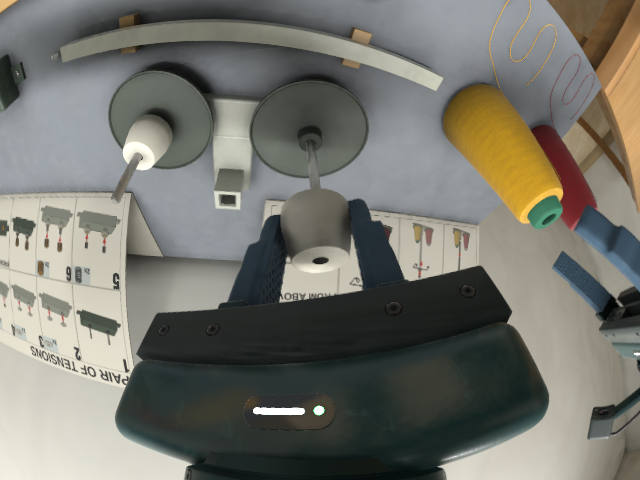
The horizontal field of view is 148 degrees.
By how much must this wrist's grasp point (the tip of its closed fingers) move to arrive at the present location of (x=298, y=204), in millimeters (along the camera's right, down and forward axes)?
(-10, -7, -22)

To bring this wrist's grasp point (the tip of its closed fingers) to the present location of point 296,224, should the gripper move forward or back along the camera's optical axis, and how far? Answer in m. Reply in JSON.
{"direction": "back", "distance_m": 0.025}

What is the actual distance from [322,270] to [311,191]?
0.151 feet

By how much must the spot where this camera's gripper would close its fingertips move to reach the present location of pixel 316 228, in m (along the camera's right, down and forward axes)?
(0.000, 0.006, -0.030)

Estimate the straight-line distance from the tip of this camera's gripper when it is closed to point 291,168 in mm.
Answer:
127

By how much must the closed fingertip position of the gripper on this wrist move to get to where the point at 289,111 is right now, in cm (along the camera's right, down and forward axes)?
(-2.5, -10.2, 4.6)

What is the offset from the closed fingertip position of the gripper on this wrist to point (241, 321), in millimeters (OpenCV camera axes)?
(-20, 35, -87)

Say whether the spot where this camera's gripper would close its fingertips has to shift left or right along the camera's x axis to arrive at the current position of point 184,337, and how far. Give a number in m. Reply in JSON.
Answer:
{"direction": "left", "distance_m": 0.039}

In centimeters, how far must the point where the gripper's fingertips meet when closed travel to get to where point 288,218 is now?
2.6

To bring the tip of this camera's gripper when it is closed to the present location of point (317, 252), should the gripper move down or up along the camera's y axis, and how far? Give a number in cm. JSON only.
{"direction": "down", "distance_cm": 1.8}

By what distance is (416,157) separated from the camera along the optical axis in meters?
0.289

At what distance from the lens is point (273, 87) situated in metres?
0.199

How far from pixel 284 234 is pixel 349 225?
1.42 inches

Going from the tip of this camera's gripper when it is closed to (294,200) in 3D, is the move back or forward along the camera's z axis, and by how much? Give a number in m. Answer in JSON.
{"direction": "back", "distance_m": 0.019}

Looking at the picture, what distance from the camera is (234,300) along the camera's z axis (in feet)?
0.300

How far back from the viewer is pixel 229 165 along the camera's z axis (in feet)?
0.843

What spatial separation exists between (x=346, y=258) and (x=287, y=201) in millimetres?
46

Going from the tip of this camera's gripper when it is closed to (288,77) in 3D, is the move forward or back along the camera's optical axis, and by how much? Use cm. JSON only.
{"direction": "forward", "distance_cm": 3.9}

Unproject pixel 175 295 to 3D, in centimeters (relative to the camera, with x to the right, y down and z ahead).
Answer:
(-28.0, 10.7, 41.4)

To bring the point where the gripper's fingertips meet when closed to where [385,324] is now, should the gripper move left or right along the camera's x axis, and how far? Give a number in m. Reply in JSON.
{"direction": "right", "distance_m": 0.017}
